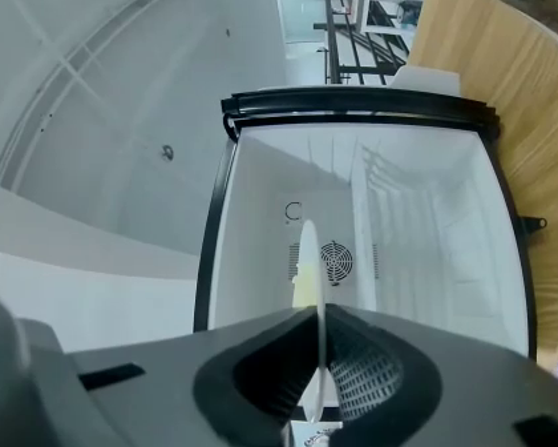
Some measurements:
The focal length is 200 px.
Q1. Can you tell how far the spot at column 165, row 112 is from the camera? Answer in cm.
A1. 253.5 centimeters

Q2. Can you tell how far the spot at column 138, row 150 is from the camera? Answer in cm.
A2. 225.2 centimeters

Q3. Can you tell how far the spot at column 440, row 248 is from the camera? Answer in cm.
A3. 35.1 centimeters

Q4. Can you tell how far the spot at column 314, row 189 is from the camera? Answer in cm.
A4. 46.0 centimeters

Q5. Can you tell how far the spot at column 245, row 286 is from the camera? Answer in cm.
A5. 31.0 centimeters

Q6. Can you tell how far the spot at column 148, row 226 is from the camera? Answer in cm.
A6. 248.2 centimeters

